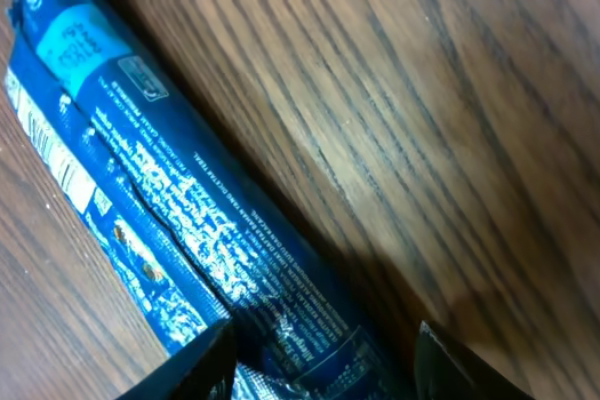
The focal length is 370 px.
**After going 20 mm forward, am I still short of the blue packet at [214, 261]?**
nope

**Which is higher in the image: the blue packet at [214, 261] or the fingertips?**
the blue packet at [214, 261]

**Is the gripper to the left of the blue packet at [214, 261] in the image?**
nope

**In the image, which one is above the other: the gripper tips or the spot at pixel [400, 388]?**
the gripper tips

